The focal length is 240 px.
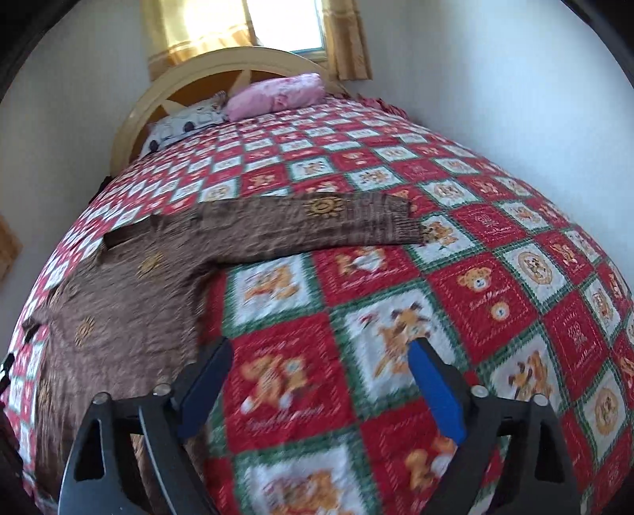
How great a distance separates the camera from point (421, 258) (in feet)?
0.774

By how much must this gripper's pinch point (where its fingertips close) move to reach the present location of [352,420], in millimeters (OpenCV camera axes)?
(20, 63, 13)

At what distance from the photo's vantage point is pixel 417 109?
1563mm

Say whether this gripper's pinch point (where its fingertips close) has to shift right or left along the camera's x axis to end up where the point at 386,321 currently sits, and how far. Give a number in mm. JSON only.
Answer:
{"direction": "right", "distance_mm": 52}

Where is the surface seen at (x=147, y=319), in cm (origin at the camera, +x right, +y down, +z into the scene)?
(-19.7, 5.3, 22.5)

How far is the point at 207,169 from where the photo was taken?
0.559m

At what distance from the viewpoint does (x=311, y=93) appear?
102.4 centimetres

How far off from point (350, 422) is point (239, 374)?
0.092m

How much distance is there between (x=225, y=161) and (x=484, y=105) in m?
1.410

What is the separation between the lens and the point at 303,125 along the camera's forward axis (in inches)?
28.64

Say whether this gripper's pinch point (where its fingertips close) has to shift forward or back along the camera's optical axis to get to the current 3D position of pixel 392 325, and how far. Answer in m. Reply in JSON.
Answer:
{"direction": "forward", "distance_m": 0.058}

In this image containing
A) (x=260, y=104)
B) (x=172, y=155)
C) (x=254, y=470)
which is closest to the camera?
(x=254, y=470)

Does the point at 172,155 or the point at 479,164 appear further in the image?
the point at 172,155

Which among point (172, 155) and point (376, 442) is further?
point (172, 155)

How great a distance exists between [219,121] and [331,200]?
48.47 inches

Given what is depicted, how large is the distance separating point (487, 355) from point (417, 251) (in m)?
0.131

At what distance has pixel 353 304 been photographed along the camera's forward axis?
206 mm

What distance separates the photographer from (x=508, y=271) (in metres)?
0.203

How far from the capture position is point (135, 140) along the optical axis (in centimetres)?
121.2

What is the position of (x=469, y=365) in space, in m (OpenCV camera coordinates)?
(0.113, 0.070, 0.151)

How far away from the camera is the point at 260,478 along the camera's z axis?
0.119 metres

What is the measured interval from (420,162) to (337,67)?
141.3cm

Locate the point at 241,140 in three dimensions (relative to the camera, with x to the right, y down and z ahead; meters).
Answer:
(-0.271, -0.456, 0.719)

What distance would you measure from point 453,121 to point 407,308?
1707 millimetres

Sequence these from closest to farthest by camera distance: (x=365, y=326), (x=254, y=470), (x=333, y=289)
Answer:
(x=254, y=470) < (x=365, y=326) < (x=333, y=289)

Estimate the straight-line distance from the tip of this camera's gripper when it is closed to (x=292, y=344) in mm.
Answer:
65

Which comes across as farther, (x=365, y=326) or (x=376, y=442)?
(x=365, y=326)
